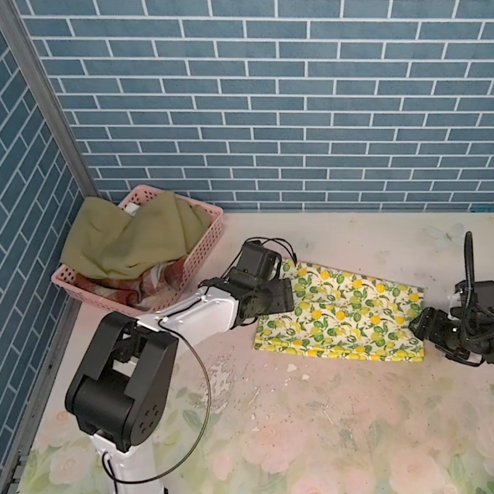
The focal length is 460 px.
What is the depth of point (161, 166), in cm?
116.0
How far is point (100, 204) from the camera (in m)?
1.124
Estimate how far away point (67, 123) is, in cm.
105.4
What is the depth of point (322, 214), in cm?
125.5
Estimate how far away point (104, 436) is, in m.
0.526
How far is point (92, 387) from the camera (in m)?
0.503
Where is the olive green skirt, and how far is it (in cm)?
(102, 239), 108.8 cm
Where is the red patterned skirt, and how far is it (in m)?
(163, 279), 0.941 m
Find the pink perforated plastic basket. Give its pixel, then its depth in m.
(62, 277), 1.020 m
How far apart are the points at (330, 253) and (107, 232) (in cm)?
55.0
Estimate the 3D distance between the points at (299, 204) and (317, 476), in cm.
70.5
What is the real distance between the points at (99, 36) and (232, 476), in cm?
88.6
